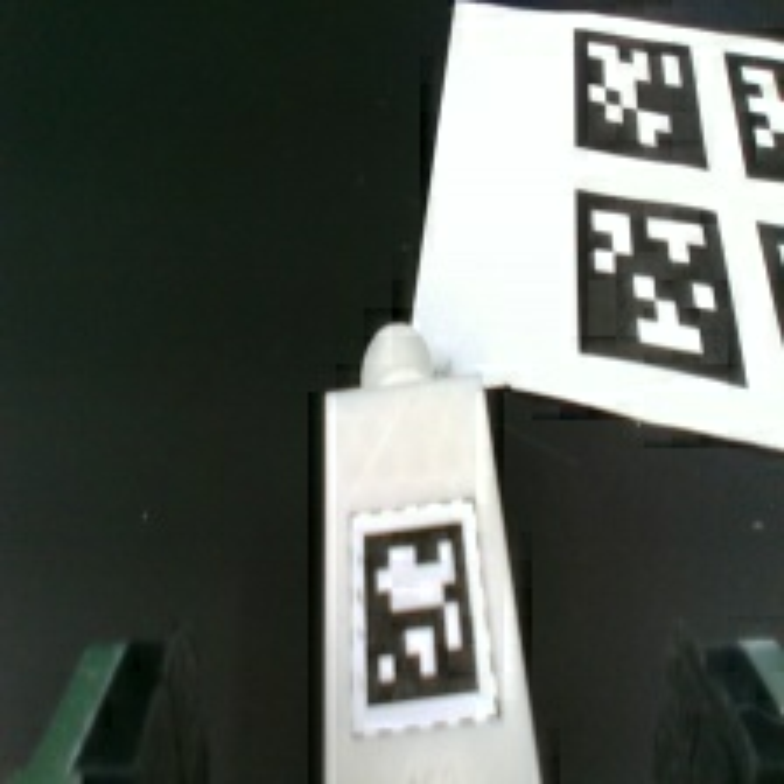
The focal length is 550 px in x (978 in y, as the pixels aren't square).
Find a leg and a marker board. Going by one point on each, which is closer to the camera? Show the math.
Leg: pixel (414, 474), depth ≈ 11.2 cm
Marker board: pixel (526, 211), depth ≈ 19.6 cm
Comparison: 11.2 < 19.6
Closer: leg
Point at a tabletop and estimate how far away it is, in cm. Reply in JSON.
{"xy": [176, 316], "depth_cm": 18.1}
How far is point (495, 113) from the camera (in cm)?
21.9
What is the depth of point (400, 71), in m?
0.234
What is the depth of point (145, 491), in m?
0.155
